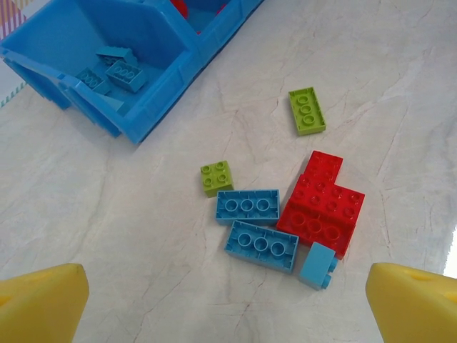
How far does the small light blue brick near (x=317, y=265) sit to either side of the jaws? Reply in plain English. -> Close to 7.6 cm right.
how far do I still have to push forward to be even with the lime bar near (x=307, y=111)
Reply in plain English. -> Something like 27.1 cm.
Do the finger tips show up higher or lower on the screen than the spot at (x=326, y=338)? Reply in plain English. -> The finger tips are higher in the picture.
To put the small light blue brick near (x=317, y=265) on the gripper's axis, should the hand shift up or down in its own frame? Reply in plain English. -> Move the gripper down.
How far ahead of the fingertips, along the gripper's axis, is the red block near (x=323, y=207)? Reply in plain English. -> Roughly 15.5 cm.
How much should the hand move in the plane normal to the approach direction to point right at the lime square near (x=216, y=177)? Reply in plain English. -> The gripper should go 1.0 cm left and 6.8 cm down.
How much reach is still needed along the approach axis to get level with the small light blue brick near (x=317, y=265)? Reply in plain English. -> 10.5 cm more.
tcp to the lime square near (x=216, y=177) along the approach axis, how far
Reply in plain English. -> Approximately 20.7 cm.
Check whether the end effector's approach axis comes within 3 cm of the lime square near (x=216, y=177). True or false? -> False.
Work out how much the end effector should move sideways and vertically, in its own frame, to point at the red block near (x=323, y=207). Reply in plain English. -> The alignment correction needed for the red block near (x=323, y=207) in the tool frame is 9.3 cm right and 7.4 cm down.
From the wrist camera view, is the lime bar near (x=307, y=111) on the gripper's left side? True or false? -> False.
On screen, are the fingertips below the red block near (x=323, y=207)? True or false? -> True.
